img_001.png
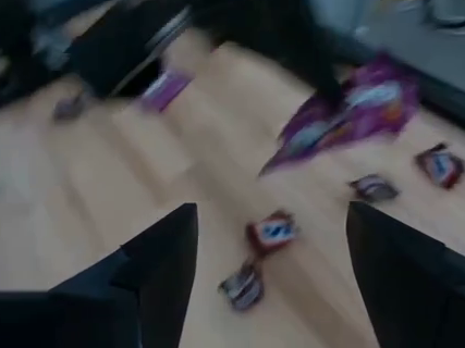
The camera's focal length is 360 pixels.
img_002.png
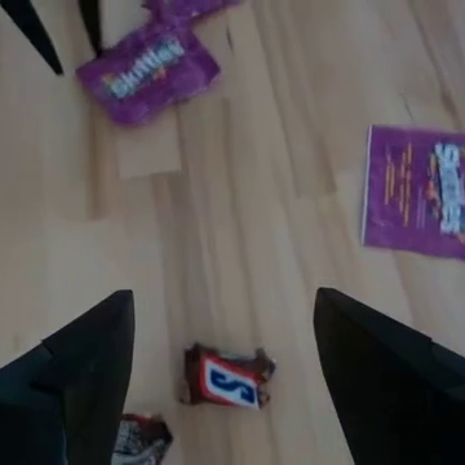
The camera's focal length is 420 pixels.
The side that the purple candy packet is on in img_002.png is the left.
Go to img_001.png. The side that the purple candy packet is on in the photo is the right.
